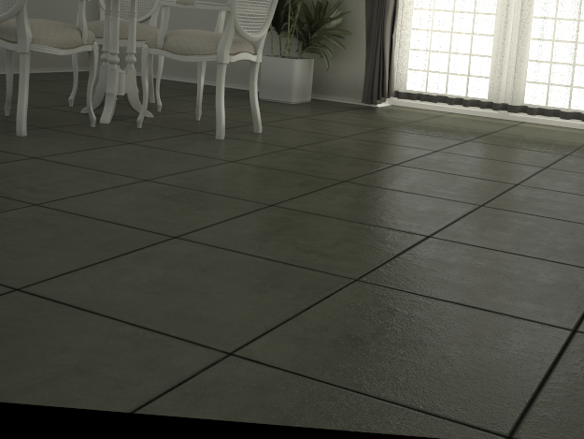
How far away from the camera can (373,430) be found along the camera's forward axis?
150 cm

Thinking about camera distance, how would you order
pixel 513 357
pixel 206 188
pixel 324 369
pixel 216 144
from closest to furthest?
pixel 324 369 < pixel 513 357 < pixel 206 188 < pixel 216 144

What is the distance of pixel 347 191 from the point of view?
341 centimetres

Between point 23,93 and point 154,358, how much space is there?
2.77m

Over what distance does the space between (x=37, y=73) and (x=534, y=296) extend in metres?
6.06

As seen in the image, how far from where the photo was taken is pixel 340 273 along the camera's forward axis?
7.69ft

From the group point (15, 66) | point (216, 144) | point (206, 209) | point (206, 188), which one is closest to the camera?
point (206, 209)

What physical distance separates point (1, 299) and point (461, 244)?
1.44m

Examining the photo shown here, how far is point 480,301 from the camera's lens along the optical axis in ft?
7.20

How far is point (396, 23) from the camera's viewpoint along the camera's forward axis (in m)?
6.28

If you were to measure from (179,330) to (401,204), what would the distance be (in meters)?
1.56

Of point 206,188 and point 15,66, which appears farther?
point 15,66

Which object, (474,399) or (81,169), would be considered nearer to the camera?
(474,399)

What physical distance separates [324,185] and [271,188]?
256mm

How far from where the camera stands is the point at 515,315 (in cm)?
211

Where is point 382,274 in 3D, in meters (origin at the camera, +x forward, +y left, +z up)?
(2.36, -0.26, -0.15)

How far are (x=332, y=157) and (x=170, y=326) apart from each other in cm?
239

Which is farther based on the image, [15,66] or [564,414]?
[15,66]

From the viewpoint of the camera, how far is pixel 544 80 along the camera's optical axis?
19.7ft

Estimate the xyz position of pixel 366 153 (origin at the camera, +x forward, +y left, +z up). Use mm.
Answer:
(4366, -397, 345)

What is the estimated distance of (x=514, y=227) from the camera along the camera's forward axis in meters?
3.00

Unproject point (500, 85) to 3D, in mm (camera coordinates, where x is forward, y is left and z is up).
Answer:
(6108, -1575, 1000)

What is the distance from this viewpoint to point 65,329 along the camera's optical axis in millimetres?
1842
